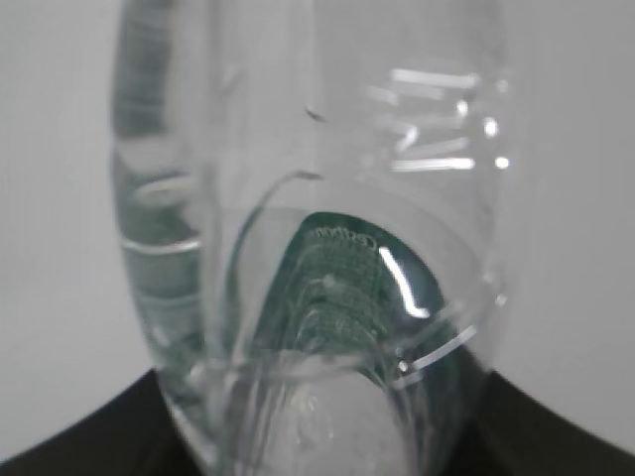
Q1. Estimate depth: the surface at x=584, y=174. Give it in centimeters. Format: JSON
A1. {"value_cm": 36.4}

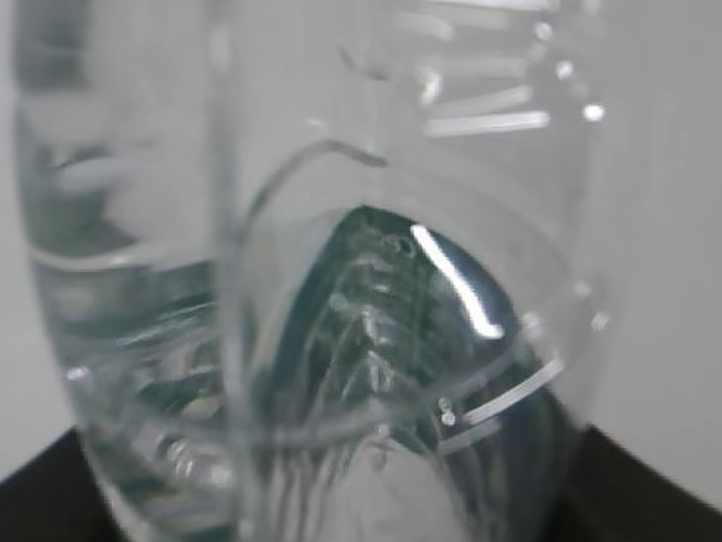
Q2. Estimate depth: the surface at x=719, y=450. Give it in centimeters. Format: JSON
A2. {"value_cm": 31.3}

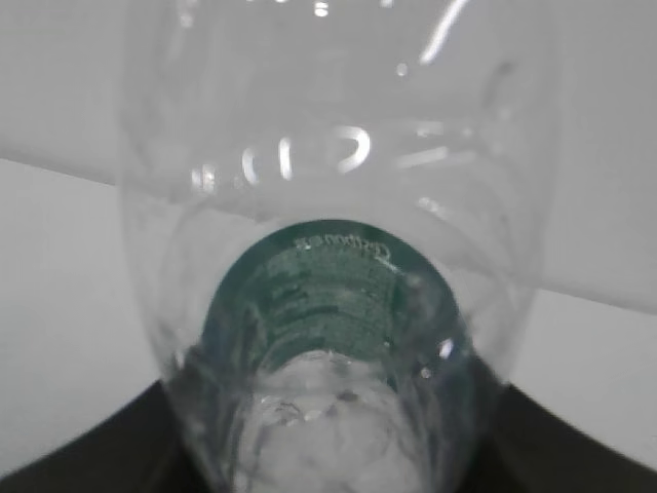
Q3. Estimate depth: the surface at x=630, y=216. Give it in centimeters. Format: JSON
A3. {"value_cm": 44.6}

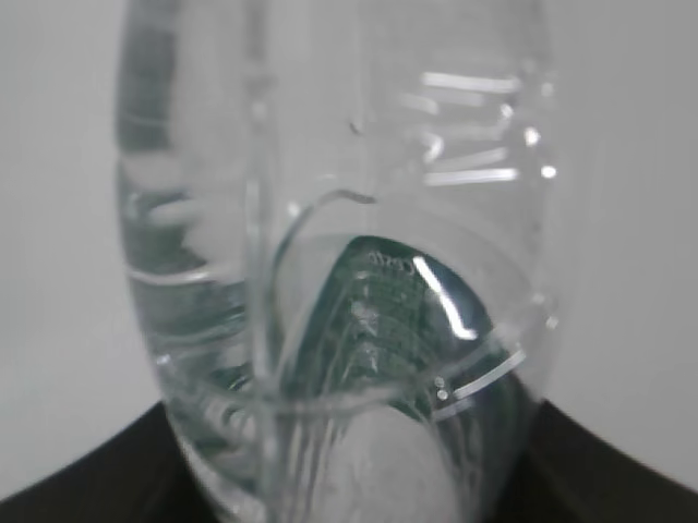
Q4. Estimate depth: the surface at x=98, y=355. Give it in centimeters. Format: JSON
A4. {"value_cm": 33.2}

